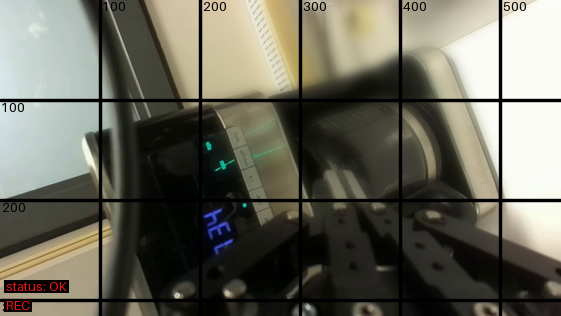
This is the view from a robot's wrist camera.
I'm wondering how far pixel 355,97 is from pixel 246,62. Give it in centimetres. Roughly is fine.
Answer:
38 cm
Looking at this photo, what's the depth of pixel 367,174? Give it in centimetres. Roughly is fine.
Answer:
31 cm
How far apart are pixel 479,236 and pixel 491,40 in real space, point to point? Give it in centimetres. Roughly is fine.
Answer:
29 cm
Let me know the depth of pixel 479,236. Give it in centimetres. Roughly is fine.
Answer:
11 cm
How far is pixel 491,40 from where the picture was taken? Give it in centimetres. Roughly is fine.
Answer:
32 cm
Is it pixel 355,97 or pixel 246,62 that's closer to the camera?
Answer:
pixel 355,97
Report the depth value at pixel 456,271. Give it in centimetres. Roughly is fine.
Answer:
9 cm
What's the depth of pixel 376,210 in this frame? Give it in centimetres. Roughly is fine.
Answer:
13 cm
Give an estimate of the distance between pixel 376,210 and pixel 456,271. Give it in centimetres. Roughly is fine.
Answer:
4 cm
